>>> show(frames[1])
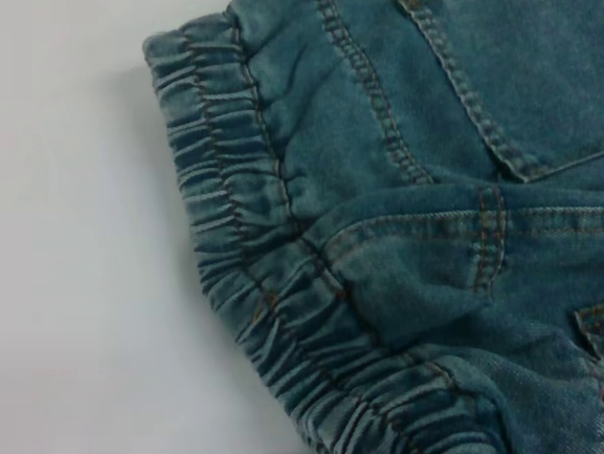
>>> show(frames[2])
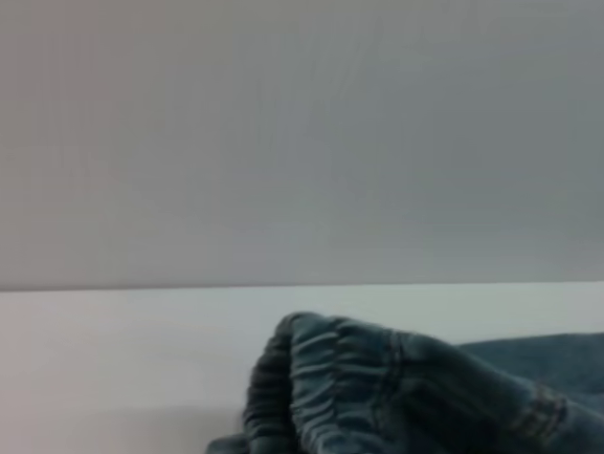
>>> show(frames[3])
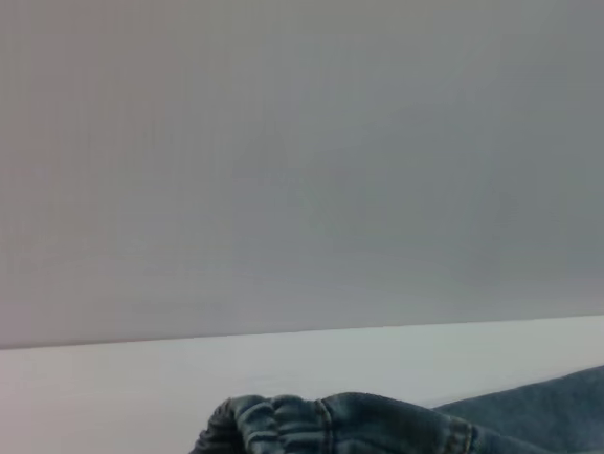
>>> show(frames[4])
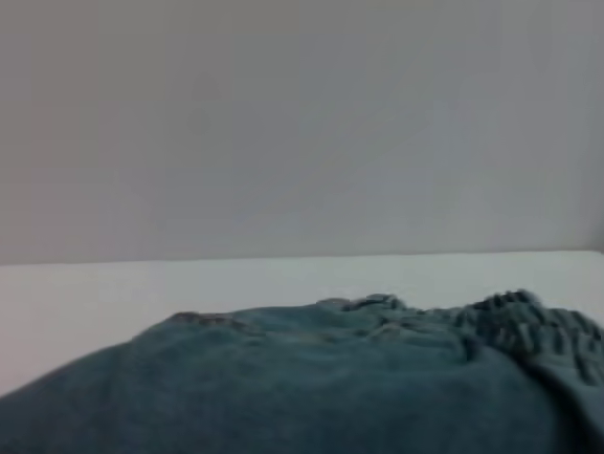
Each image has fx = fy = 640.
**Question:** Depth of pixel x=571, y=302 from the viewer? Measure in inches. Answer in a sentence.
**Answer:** By my estimate, pixel x=571, y=302 is 20.6 in from the camera.

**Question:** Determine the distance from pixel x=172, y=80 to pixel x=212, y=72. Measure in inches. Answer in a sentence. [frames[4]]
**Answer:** The Euclidean distance from pixel x=172, y=80 to pixel x=212, y=72 measures 1.1 in.

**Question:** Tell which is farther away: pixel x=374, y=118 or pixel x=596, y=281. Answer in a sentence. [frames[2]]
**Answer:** From the camera's viewpoint, the farther of pixel x=374, y=118 and pixel x=596, y=281 is pixel x=596, y=281.

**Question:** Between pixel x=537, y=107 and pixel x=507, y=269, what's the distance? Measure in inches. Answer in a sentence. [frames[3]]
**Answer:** A string stretched from pixel x=537, y=107 to pixel x=507, y=269 would measure 4.8 in.

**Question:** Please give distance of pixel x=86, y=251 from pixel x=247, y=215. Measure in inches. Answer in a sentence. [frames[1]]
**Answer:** A string stretched from pixel x=86, y=251 to pixel x=247, y=215 would measure 2.7 in.

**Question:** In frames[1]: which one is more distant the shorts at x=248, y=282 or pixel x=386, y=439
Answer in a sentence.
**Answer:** Of the shorts at x=248, y=282 and pixel x=386, y=439, the camera is farther from the shorts at x=248, y=282.

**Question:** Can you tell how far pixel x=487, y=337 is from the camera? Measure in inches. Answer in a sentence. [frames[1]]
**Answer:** The camera is separated from pixel x=487, y=337 by 9.8 in.

